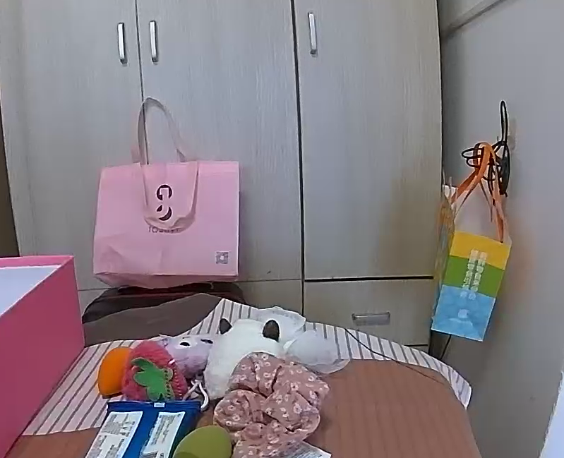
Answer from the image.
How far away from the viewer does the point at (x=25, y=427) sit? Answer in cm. About 40.1cm.
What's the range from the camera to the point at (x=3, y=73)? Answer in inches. About 43.9in.
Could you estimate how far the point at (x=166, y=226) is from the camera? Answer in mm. About 1104mm.
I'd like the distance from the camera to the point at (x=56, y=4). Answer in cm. About 109.5cm.
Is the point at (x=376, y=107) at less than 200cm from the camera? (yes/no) Yes.
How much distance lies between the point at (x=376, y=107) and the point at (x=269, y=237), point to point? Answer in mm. About 406mm.
